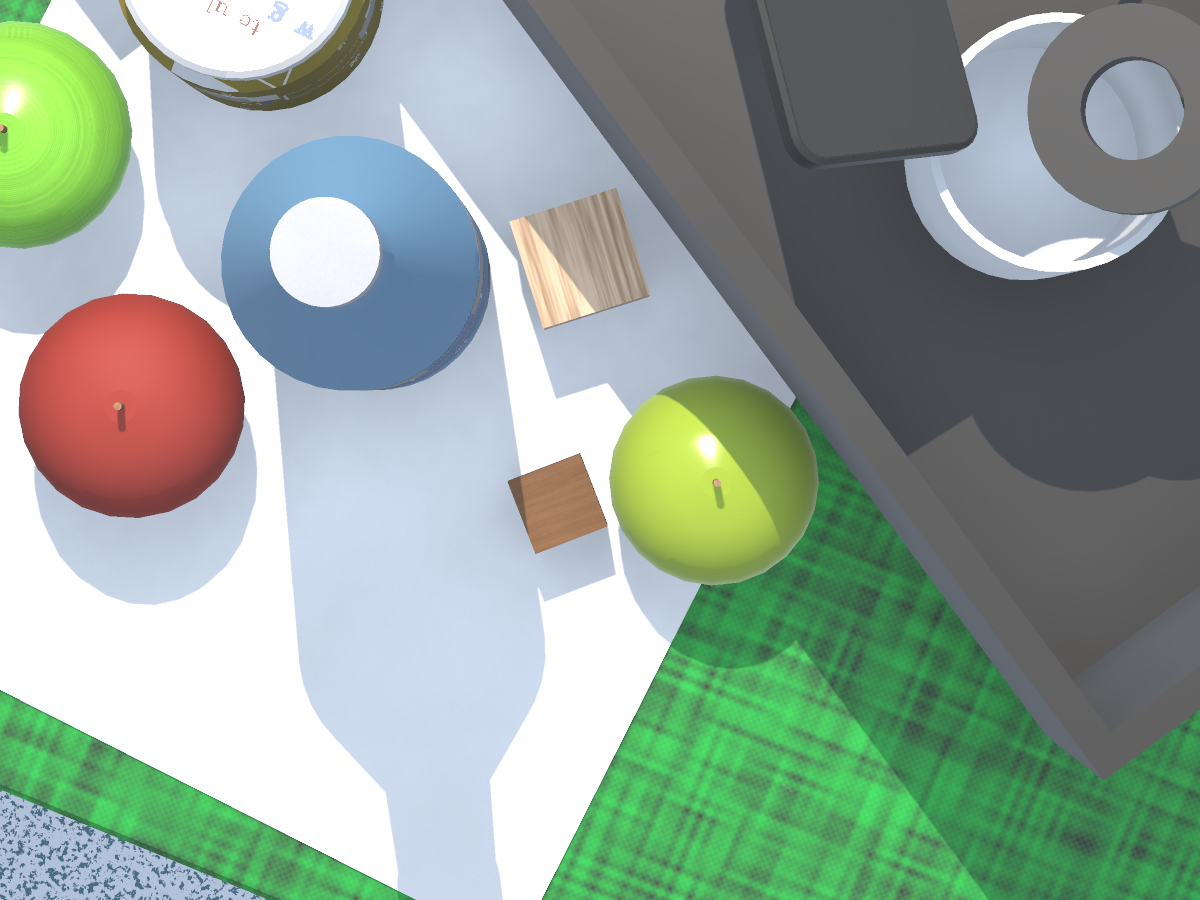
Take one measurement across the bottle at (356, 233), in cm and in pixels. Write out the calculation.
Physical span: about 7.5 cm
Edge pixels: (356, 136), (356, 390)
Span in pixels = 390 - 136 = 254 px
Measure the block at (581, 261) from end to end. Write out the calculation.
Physical span: about 3.7 cm
Edge pixels: (563, 205), (597, 312)
Span in pixels = sqrt((597 - 563)^2 + (312 - 205)^2) = 112 px
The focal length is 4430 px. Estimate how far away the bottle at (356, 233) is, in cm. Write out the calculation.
Distance = focal length * physical span / span in pixels = 4430 * 7.5 / 254 = 130.8 cm
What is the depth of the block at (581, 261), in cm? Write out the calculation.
Distance = focal length * physical span / span in pixels = 4430 * 3.7 / 112 = 146.3 cm
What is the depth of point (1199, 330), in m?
1.50
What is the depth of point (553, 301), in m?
1.47
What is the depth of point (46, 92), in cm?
143.9
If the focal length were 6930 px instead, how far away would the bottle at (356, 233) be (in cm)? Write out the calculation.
Distance = focal length * physical span / span in pixels = 6930 * 7.5 / 254 = 204.6 cm
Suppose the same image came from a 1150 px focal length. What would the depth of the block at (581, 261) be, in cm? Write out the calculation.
Distance = focal length * physical span / span in pixels = 1150 * 3.7 / 112 = 38.0 cm
